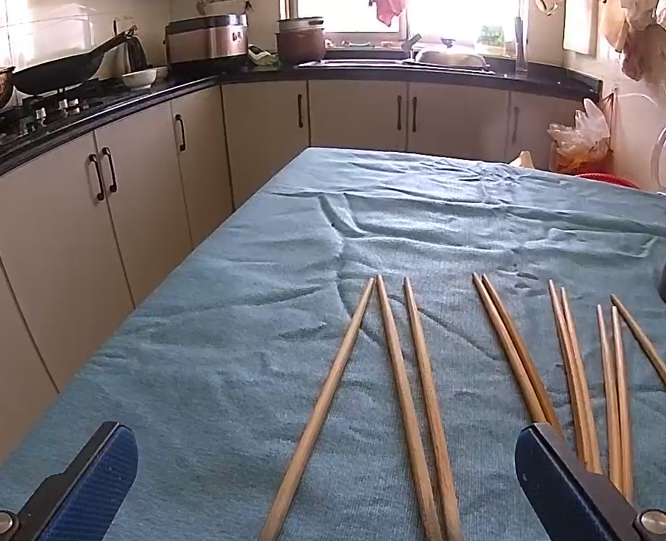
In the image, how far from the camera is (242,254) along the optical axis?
1.353ft

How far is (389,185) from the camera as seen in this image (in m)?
0.581

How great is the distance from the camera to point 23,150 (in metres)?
0.777

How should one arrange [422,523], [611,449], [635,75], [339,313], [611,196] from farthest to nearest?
1. [635,75]
2. [611,196]
3. [339,313]
4. [611,449]
5. [422,523]

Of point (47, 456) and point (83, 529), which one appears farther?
point (47, 456)

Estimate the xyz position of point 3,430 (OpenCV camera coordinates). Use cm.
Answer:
(-73.2, 34.4, 74.3)

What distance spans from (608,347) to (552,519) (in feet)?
0.841

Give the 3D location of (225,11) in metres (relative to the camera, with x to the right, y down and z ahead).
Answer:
(-0.537, -1.320, 1.944)

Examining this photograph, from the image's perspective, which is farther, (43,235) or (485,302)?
(43,235)

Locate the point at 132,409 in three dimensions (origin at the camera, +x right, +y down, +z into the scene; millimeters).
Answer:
(-122, 83, 242)

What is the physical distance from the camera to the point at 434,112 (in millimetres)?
1510

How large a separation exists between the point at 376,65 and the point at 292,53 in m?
0.474

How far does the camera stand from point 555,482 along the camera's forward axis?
8.1 centimetres

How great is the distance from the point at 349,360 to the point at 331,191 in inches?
11.87

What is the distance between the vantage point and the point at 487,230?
46.2 centimetres

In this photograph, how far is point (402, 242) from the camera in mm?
429

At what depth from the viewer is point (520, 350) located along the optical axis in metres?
0.285

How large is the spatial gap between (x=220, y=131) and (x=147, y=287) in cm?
72.1

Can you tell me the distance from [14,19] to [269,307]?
1.582 m

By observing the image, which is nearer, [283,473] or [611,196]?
[283,473]

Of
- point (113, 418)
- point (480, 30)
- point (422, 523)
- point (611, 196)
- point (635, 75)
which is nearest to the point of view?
point (422, 523)

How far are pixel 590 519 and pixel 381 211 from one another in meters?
0.451

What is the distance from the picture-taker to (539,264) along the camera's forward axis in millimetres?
400
